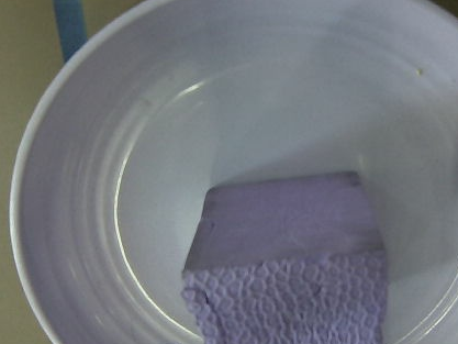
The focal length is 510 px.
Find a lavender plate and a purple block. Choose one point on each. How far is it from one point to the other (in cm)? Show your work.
Lavender plate: pixel (70, 242), depth ~ 19.7 cm
Purple block: pixel (291, 296), depth ~ 14.7 cm
Gap across the image ~ 8.6 cm
Depth gap = 19.7 - 14.7 = 5.0 cm
Total distance = sqrt(gap across the image**2 + depth gap**2) = sqrt(8.6**2 + 5.0**2) = 9.9 cm
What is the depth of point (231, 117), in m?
0.190
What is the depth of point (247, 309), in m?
0.148
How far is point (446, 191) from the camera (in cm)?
20.3
